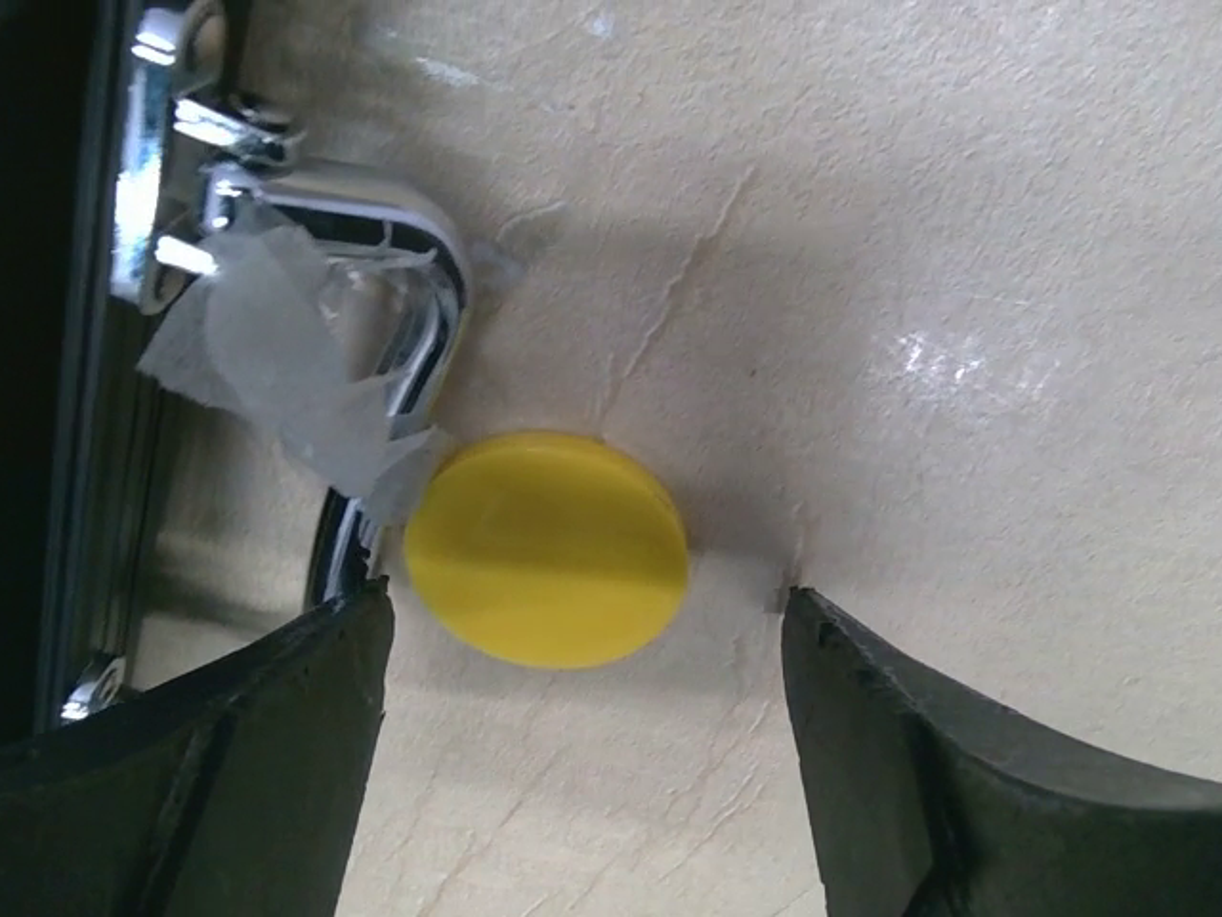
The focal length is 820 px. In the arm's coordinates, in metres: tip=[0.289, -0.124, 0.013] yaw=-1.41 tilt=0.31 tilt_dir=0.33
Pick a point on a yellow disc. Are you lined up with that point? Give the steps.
Yellow disc: pixel (543, 533)
Going straight down, the gripper lands at: (587, 600)
Error right in the picture ≈ -0.007 m
Error up in the picture ≈ 0.015 m
Picture right, in the arm's axes = (cos(yaw), sin(yaw)) = (cos(-1.41), sin(-1.41)) = (0.160, -0.987)
Picture up, in the arm's axes = (-sin(yaw), cos(yaw)) = (0.987, 0.160)
Move = error right × picture right + error up × picture up = -0.007 × (0.160, -0.987) + 0.015 × (0.987, 0.160) = (0.014, 0.009) m
Target = tip + move = (0.289, -0.124) + (0.014, 0.009) = (0.303, -0.115) m
Length of the move = √(0.014² + 0.009²) = 0.017 m
Lined up (within 0.02 m)? 0.017 < 0.02, so yes
